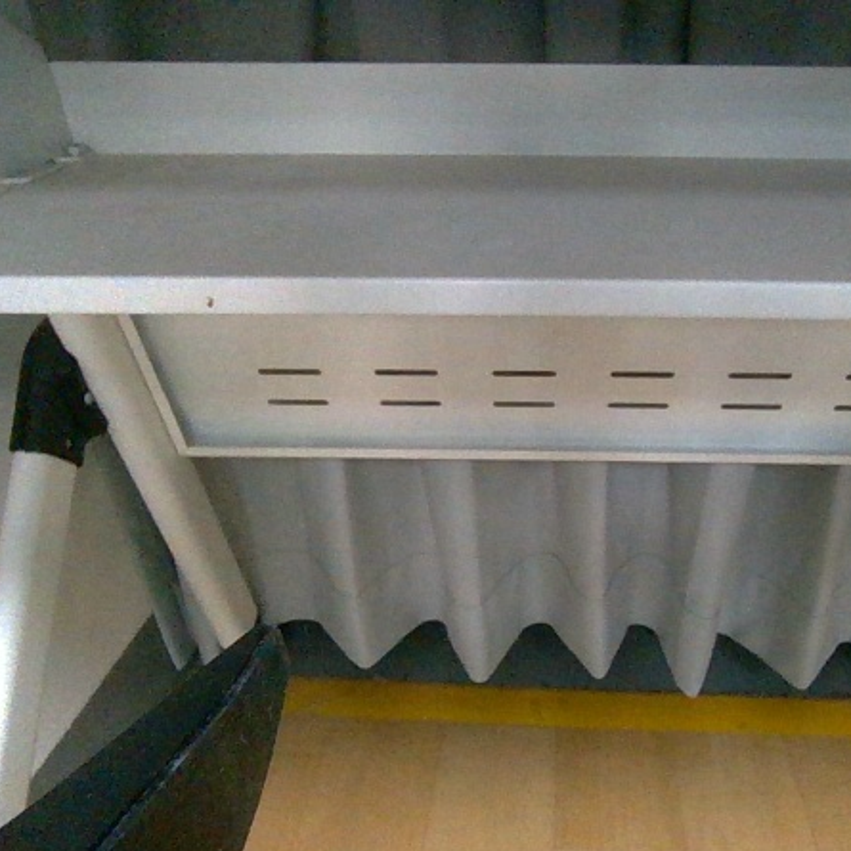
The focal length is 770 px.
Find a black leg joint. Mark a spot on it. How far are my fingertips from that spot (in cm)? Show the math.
Where the fingertips would meet: pixel (578, 631), depth ≈ 10.2 cm
Black leg joint: pixel (52, 391), depth ≈ 50.6 cm
Forward = object depth - fingertip depth = 50.6 - 10.2 = 40.4 cm
Right of the fingertips ≈ -31.6 cm
Down from the fingertips ≈ -7.4 cm
Straight-line distance = √(forward² + right² + down²) = √(40.4² + (-31.6)² + (-7.4)²) = 51.8 cm
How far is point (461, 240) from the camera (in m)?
0.401
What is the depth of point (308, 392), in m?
0.595
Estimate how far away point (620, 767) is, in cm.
75.2
